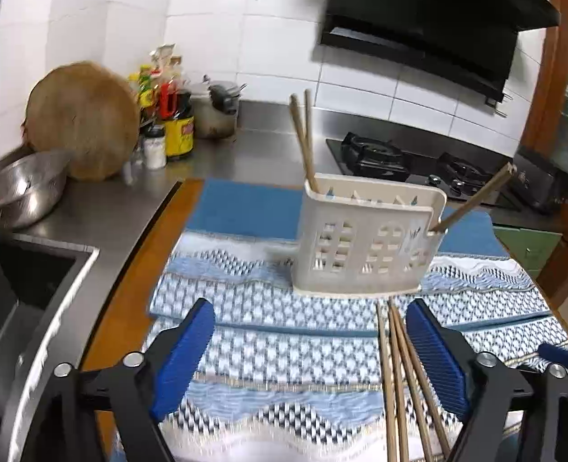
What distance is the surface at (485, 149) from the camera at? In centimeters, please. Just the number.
109.6

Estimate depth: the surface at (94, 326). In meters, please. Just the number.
0.284

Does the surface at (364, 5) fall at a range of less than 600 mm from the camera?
no

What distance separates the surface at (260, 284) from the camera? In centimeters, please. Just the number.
36.0

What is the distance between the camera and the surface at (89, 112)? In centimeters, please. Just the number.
49.3

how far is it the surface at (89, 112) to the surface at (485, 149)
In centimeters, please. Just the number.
159.8

